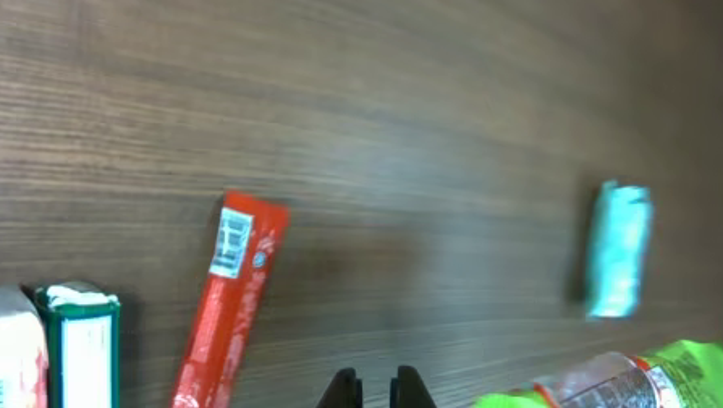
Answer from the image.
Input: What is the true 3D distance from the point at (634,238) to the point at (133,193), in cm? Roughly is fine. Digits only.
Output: 43
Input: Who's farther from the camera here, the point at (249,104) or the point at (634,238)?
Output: point at (634,238)
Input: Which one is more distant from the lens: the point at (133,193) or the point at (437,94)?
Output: point at (437,94)
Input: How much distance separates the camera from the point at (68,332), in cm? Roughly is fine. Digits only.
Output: 20
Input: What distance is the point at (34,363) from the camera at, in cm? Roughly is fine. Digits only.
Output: 18
